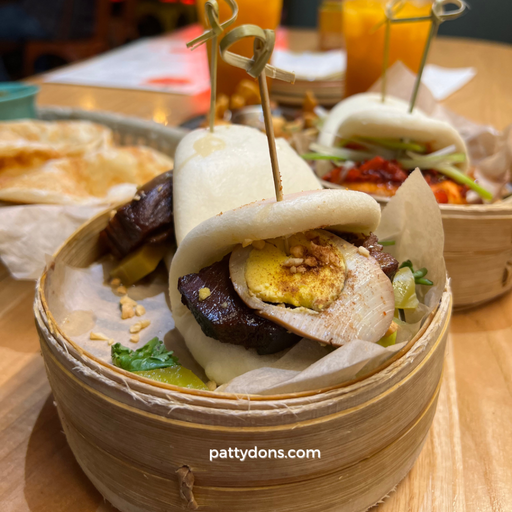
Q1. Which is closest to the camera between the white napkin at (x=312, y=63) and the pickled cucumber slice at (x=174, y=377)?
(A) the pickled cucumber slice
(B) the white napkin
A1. (A) the pickled cucumber slice

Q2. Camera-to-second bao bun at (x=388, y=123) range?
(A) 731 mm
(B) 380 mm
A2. (B) 380 mm

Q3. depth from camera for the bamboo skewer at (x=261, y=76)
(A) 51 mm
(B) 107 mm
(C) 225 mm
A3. (C) 225 mm

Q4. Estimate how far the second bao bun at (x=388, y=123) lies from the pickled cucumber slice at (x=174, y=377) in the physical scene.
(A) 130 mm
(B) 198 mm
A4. (B) 198 mm

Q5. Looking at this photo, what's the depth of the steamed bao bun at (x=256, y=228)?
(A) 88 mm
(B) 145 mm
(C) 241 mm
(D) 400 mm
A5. (C) 241 mm

